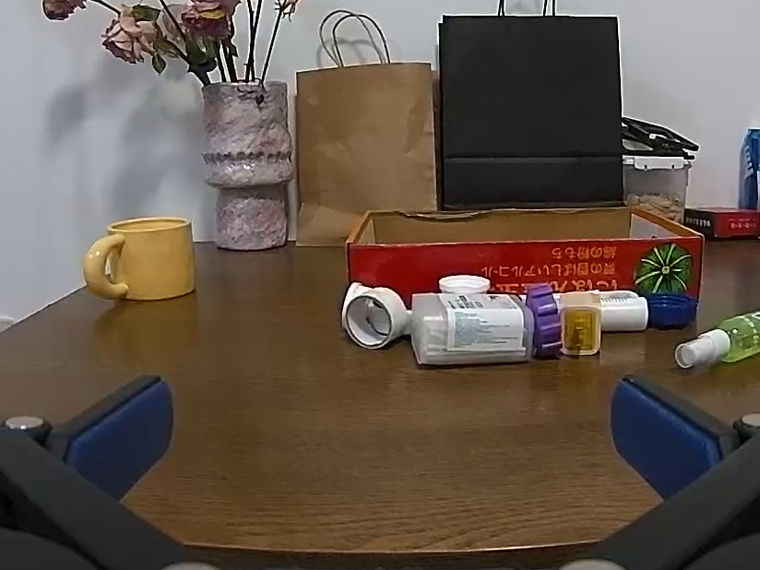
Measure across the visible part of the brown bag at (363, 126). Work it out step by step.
Physical span ≈ 20.7 cm
Edges: (296, 128), (433, 124)
Span in the image = √((433 − 296)² + (128 − 124)²) = 137 px
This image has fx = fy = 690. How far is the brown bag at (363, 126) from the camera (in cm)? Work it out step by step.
Depth = focal length × physical span / span in the image = 690 × 20.7 / 137 = 104.3 cm
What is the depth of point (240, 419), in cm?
41.0
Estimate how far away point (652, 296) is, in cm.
58.1
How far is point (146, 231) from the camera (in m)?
0.69
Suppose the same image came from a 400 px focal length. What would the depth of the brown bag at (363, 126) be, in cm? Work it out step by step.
Depth = focal length × physical span / span in the image = 400 × 20.7 / 137 = 60.4 cm
